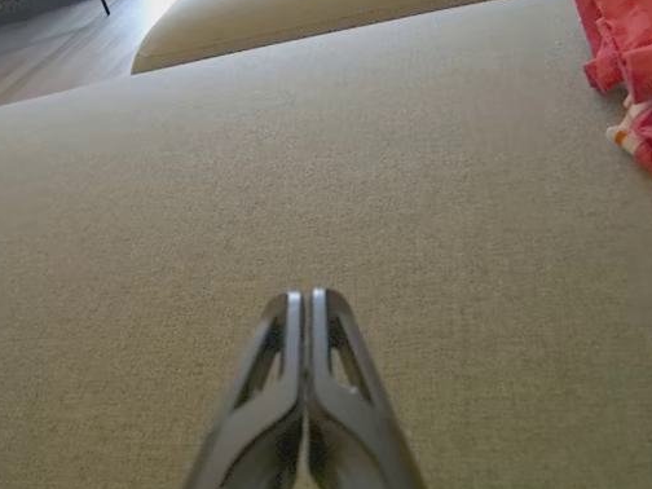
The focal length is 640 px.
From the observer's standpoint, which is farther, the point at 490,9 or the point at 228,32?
the point at 228,32

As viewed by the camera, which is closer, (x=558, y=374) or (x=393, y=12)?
(x=558, y=374)

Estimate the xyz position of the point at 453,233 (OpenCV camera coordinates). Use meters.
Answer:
(0.051, -0.004, 0.258)

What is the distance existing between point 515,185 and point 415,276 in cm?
6.3

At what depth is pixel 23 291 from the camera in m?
0.300

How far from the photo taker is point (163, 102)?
45.0 centimetres

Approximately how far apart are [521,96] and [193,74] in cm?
26.7

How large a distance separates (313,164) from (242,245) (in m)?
0.063

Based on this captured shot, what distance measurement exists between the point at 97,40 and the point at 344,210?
2247mm

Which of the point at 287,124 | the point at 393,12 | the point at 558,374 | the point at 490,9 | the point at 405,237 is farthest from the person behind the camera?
the point at 393,12

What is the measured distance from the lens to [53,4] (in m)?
2.896

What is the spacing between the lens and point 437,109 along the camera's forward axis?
1.093 ft

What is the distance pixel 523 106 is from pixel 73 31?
8.215 ft

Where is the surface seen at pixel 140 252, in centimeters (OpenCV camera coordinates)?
(-8.8, 0.4, 29.9)

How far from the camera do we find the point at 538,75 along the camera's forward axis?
0.337 metres

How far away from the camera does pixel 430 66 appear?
1.247 ft

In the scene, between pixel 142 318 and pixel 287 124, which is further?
pixel 287 124

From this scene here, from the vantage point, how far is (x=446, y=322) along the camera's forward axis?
227 millimetres

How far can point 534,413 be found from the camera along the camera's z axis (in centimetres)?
19.6

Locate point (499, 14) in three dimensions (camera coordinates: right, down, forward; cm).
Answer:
(11.5, -15.2, 42.9)

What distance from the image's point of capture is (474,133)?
1.006 feet

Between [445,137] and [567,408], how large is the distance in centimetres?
15.5

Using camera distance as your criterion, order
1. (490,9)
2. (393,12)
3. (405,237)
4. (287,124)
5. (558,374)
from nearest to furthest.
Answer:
(558,374), (405,237), (287,124), (490,9), (393,12)
